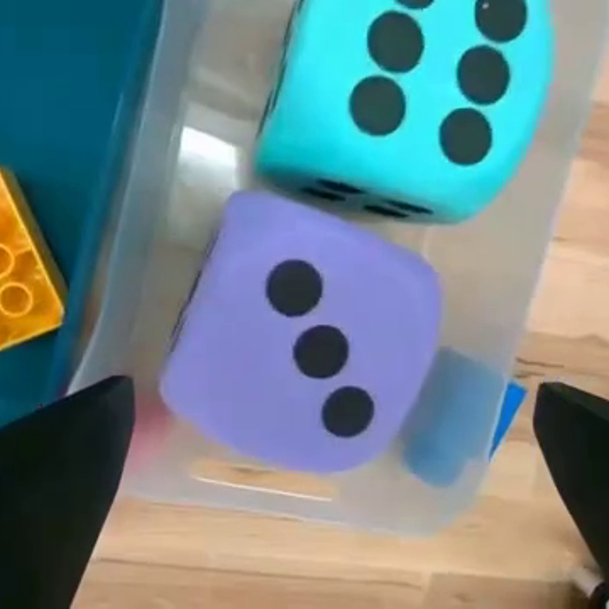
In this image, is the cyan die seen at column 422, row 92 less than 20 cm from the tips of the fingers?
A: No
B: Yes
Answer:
B
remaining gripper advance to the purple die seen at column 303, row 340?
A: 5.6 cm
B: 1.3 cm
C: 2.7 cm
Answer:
A
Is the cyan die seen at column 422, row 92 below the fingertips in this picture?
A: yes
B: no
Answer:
B
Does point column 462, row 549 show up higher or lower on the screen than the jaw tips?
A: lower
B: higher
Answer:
A
